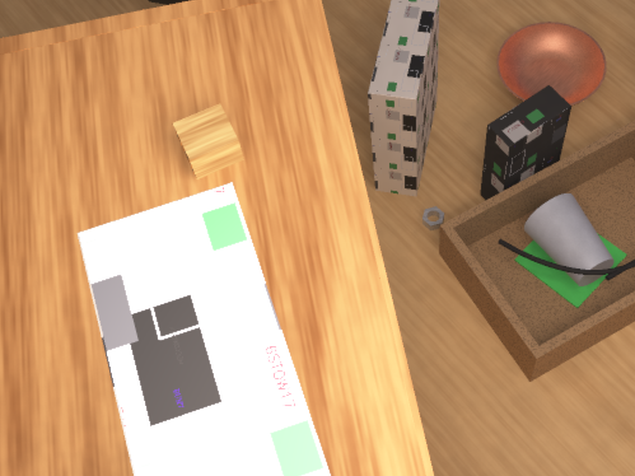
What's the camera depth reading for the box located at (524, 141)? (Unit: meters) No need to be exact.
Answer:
1.1
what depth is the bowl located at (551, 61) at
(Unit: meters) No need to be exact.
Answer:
1.4
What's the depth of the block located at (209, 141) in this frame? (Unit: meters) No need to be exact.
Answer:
0.6
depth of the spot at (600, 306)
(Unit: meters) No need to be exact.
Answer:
1.2
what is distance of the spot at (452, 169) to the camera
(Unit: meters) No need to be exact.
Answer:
1.3
